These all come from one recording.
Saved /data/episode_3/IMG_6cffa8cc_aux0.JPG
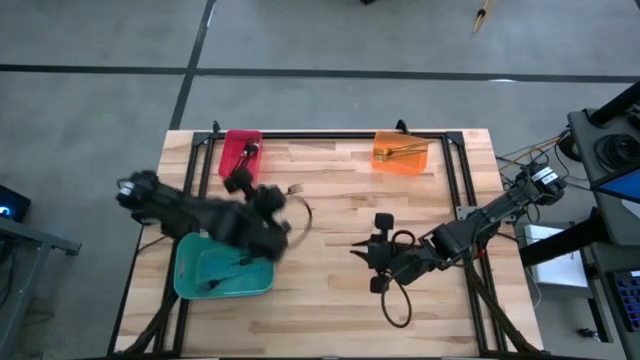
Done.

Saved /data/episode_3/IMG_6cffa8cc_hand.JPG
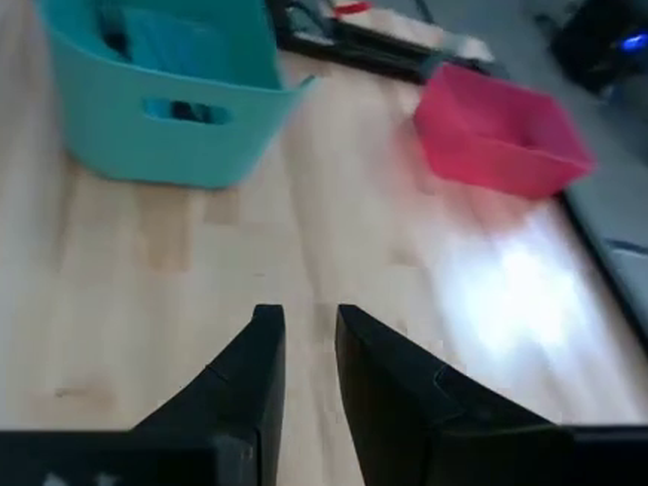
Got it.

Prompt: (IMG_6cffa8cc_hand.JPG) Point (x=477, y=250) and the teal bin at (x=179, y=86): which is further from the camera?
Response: Point (x=477, y=250)

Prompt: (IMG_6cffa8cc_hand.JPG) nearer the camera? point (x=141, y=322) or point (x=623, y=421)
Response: Point (x=141, y=322)

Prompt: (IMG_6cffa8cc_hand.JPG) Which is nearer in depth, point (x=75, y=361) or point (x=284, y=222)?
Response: Point (x=75, y=361)

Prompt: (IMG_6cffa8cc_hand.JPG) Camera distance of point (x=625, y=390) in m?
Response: About 0.467 m

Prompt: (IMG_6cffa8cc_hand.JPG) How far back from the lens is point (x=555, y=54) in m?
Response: About 3.443 m

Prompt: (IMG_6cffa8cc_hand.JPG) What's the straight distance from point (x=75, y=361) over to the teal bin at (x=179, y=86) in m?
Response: About 0.177 m

